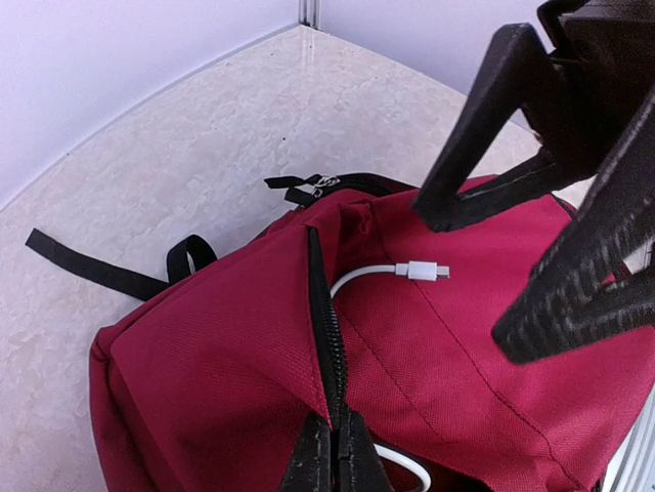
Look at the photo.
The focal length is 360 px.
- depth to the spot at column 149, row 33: 0.428 meters
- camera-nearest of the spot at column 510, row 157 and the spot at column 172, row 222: the spot at column 172, row 222
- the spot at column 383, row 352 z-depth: 0.175 meters
